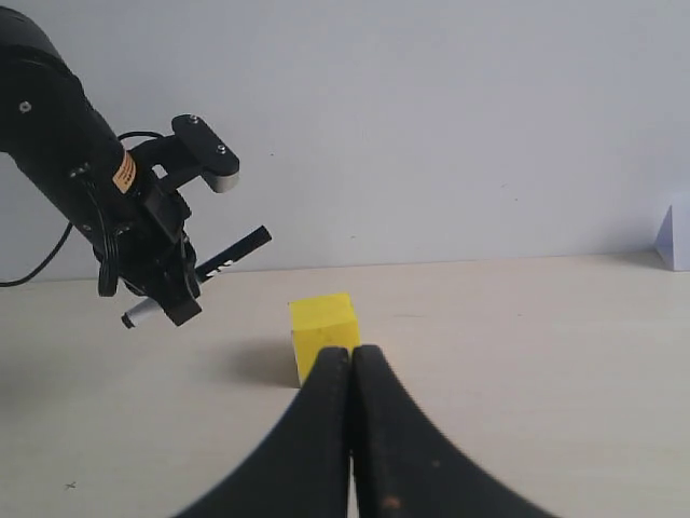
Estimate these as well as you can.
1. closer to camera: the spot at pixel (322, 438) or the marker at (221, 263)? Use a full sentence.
Between the spot at pixel (322, 438) and the marker at (221, 263), the lens is nearest to the spot at pixel (322, 438).
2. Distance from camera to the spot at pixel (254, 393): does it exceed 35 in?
no
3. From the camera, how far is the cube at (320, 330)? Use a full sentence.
Along the camera's viewing axis, the cube at (320, 330) is 17.3 in out.
